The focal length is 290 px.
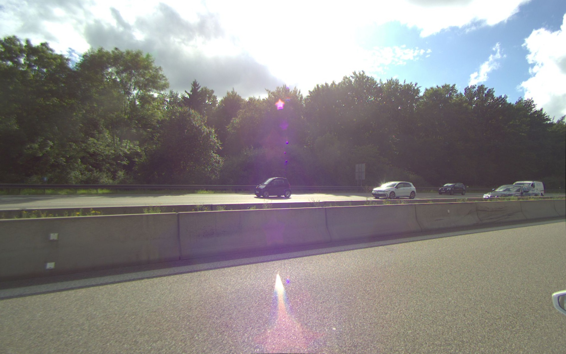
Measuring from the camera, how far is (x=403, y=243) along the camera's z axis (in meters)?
6.80

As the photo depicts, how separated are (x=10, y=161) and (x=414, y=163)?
59071mm

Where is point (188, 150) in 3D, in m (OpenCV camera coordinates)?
(-10.22, -2.93, 30.67)

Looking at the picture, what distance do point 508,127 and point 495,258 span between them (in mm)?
84740

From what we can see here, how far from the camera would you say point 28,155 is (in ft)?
78.4

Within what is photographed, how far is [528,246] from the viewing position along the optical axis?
6.72 metres

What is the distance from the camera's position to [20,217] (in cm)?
517

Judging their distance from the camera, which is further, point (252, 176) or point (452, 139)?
point (452, 139)

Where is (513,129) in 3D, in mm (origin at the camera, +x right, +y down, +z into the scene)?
(56330, -11715, 71585)

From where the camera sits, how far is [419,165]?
210 feet

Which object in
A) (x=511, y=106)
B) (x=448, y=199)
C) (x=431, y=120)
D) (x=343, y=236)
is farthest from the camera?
(x=511, y=106)

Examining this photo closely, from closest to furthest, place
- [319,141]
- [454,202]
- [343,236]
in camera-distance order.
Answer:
[343,236], [454,202], [319,141]

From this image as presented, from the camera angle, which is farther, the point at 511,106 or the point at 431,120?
the point at 511,106

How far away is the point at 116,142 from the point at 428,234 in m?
30.7

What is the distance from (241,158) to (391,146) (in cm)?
3405

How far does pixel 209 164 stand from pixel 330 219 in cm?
2783

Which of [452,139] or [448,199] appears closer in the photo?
[448,199]

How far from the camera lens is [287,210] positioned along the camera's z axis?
670 centimetres

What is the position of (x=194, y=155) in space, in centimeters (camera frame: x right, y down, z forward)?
(-972, -244, 3121)

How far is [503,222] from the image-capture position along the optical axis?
35.2ft

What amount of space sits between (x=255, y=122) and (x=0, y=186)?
4222cm

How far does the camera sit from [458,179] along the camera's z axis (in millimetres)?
62871

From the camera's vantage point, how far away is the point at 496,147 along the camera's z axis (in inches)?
2844
